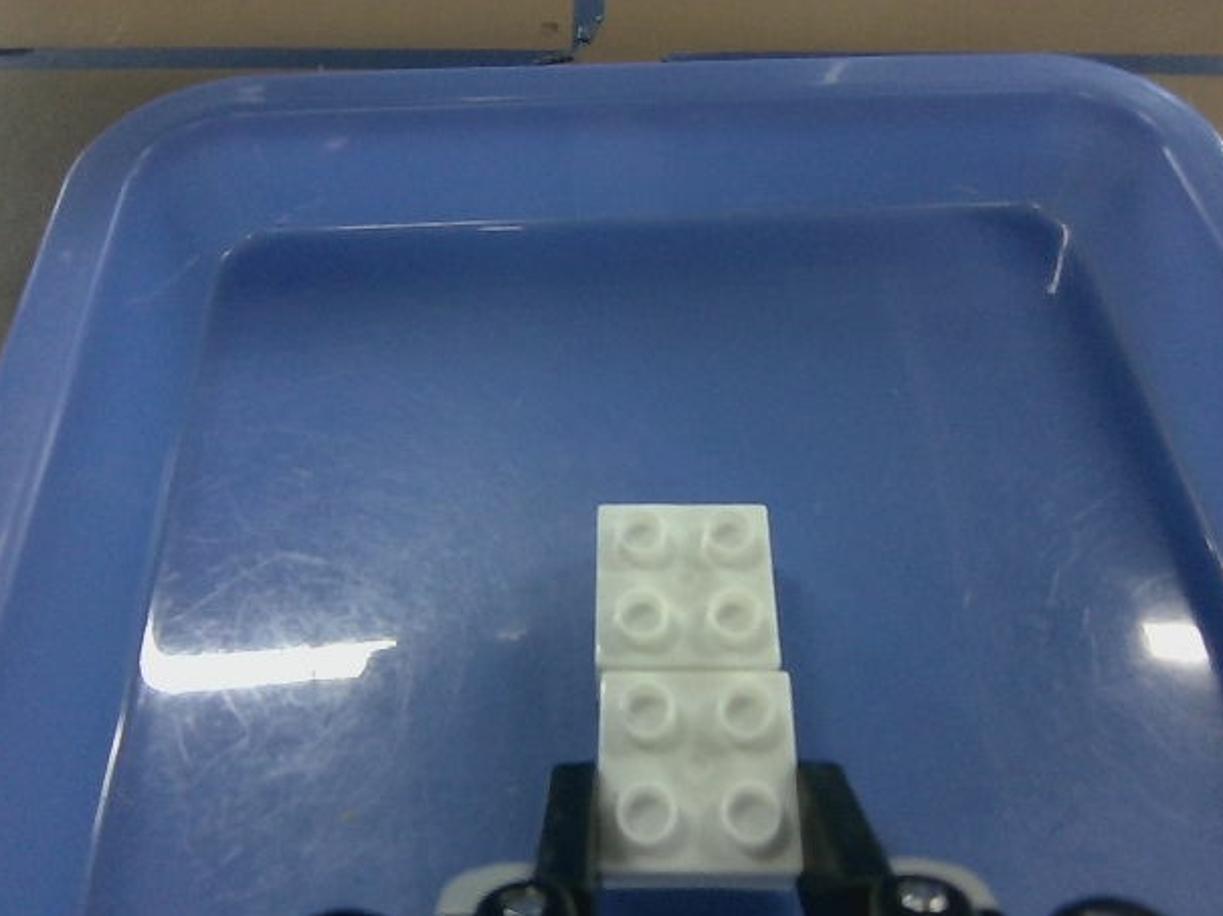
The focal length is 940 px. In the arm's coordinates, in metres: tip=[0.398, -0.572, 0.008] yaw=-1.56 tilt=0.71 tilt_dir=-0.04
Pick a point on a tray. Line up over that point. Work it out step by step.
Tray: pixel (354, 332)
Spot straight below the gripper: (695, 821)
Offset right in the image ≈ -0.075 m
Offset up in the image ≈ 0.115 m
Image right, in the arm's axes = (cos(yaw), sin(yaw)) = (cos(-1.56), sin(-1.56)) = (0.011, -1.000)
Image up, in the arm's axes = (-sin(yaw), cos(yaw)) = (1.000, 0.011)
Move = offset right * image right + offset up * image up = -0.075 * (0.011, -1.000) + 0.115 * (1.000, 0.011) = (0.114, 0.076) m
Target = tip + move = (0.398, -0.572) + (0.114, 0.076) = (0.512, -0.496) m
Length of the move = sqrt(0.114^2 + 0.076^2) = 0.137 m
Lined up before the move (within 0.02 m)? 0.137 >= 0.02, so no
